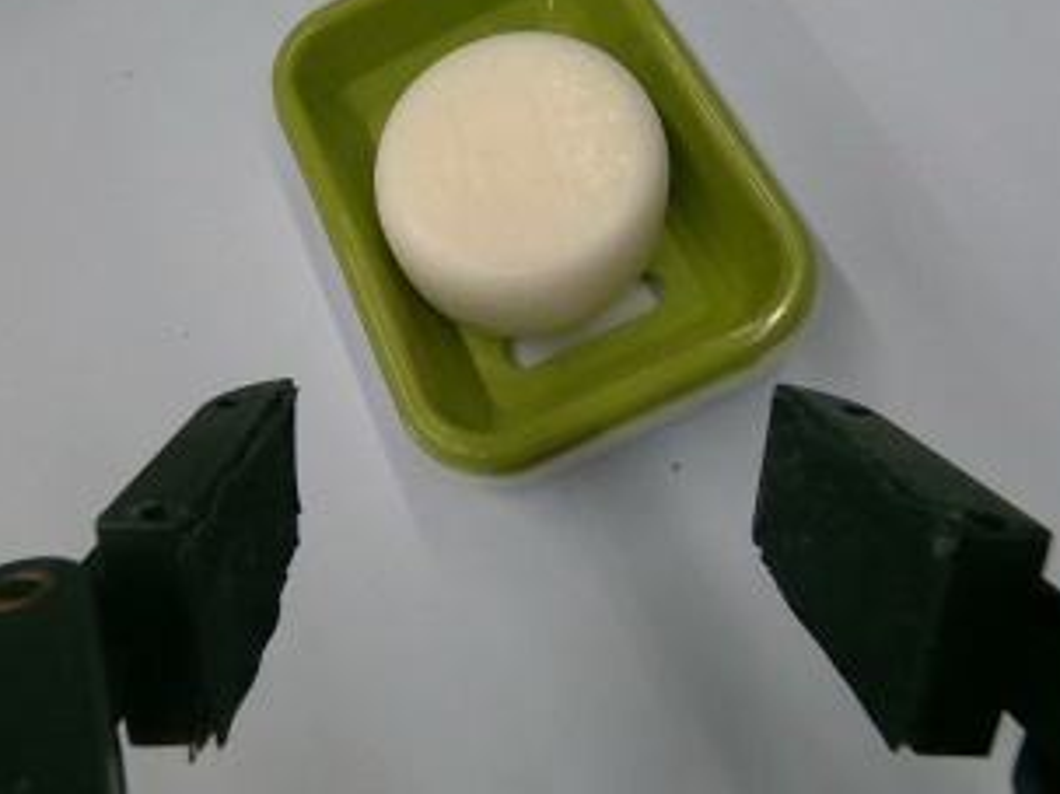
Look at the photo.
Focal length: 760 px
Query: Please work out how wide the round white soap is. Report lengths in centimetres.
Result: My estimate is 6.2 cm.
